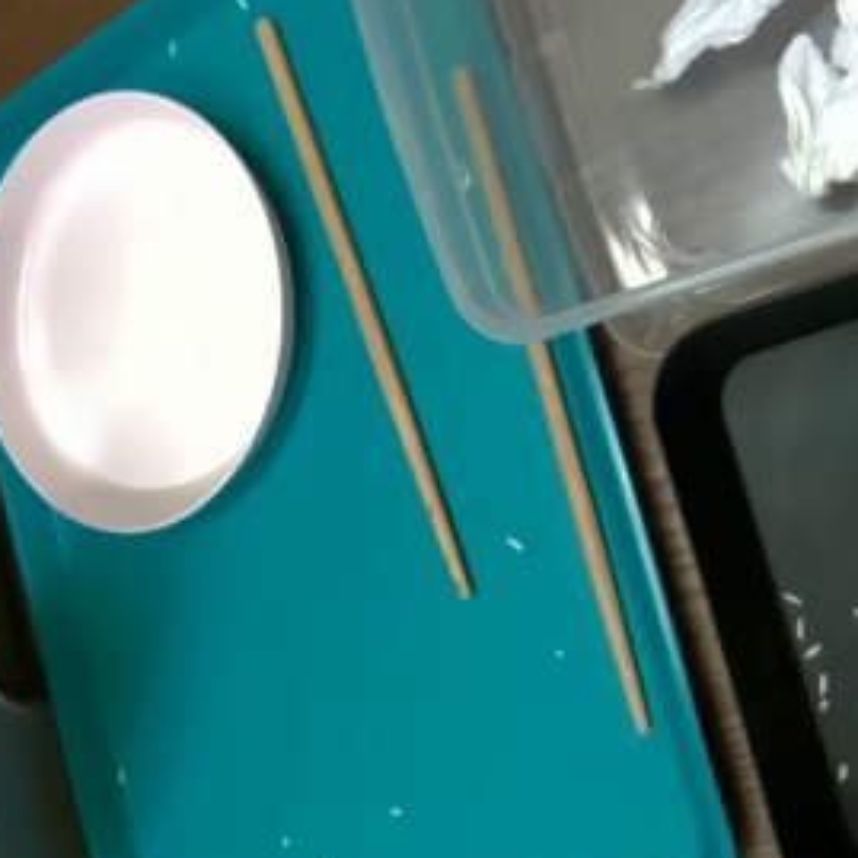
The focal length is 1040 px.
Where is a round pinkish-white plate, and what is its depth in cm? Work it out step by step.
Pixel: (135, 295)
Opposite edges: (132, 94), (132, 531)
Apparent size = 531 − 94 = 437 px
True size ≈ 18.6 cm
Distance = focal length × true size ÷ apparent size = 1040 × 18.6 ÷ 437 = 44.3 cm
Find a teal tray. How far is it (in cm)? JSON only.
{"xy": [362, 760], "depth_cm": 41.7}
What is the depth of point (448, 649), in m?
0.393
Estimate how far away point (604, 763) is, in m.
0.364
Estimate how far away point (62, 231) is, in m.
0.480
